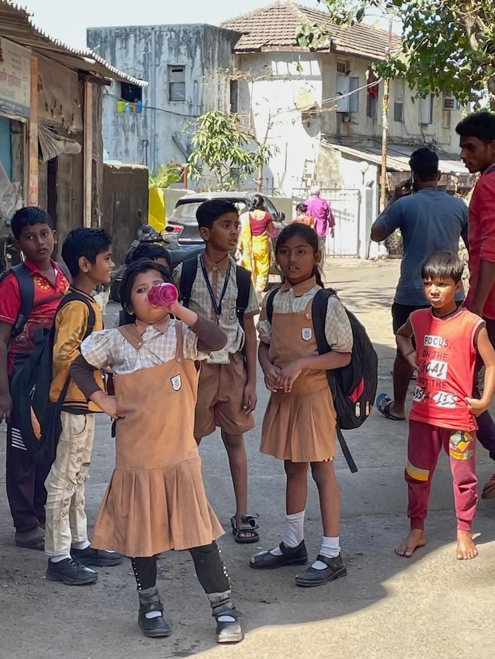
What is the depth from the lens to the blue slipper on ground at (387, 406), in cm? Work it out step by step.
Edge pixels: (380, 393), (400, 421)
True size across the line of sight ≈ 26.3 cm
Apparent size = √((400 - 380)² + (421 - 393)²) = 34 px
Focal length ≈ 970 px
Distance from the camera = focal length × true size / apparent size = 970 × 26.3 / 34 = 750.3 cm
